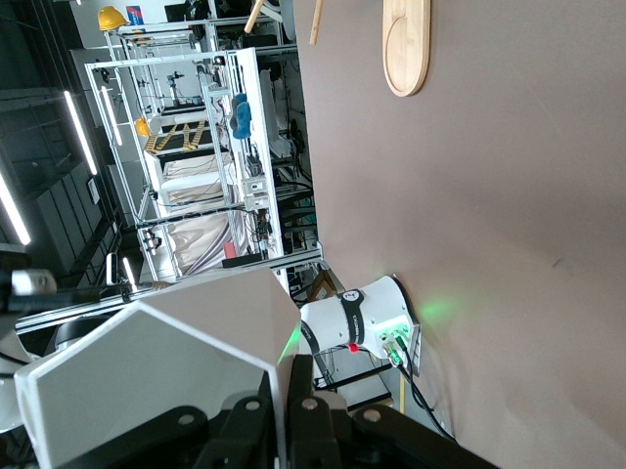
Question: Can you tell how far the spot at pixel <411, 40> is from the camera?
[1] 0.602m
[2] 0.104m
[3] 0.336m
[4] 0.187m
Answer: 1

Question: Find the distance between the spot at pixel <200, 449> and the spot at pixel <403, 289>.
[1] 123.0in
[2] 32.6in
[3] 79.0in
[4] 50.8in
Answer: 2

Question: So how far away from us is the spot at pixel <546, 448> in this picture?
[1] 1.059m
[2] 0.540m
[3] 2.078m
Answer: 2

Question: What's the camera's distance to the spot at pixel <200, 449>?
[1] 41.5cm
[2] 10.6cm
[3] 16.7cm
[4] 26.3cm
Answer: 2

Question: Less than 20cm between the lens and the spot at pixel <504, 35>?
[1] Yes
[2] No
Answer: 2

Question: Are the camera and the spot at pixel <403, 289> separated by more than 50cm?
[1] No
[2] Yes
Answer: 2

